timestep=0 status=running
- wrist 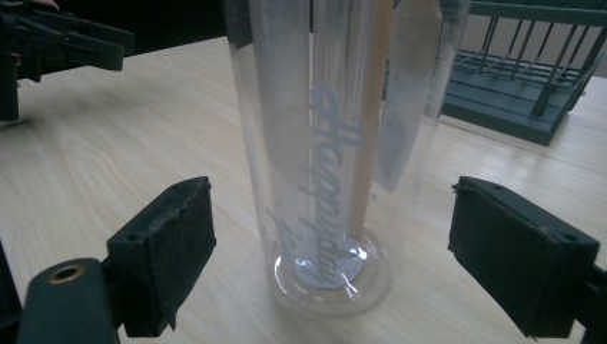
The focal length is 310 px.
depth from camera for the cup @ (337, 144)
Around 102 mm

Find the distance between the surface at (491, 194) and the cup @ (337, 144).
Around 46 mm

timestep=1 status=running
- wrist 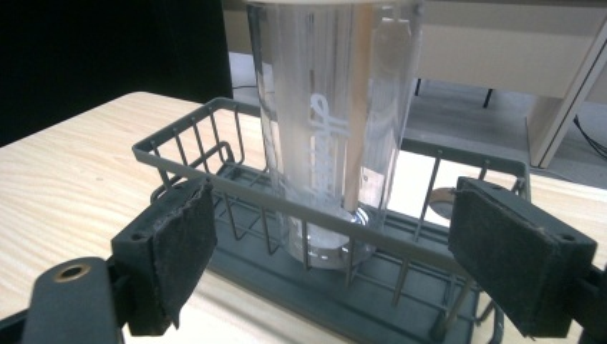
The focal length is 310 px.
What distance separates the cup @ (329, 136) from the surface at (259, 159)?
Around 247 mm

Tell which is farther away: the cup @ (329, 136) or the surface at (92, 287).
The cup @ (329, 136)

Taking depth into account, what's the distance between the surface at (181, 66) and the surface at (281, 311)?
Around 1218 mm

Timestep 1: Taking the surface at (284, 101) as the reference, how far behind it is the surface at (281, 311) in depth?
Around 87 mm

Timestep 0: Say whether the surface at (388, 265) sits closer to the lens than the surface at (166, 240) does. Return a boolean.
False

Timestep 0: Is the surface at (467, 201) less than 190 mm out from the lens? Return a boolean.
True

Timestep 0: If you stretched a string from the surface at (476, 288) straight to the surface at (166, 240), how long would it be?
Around 161 mm

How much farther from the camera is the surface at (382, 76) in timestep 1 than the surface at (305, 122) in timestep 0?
24 mm

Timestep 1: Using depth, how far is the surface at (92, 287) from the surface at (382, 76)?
Around 113 mm

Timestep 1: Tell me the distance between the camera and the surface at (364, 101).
Around 127 mm

